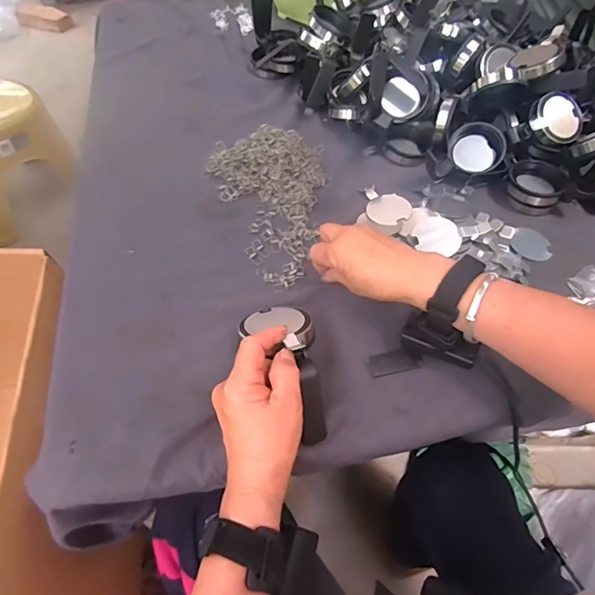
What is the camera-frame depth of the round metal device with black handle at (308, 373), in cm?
38.1
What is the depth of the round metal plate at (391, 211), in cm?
54.7
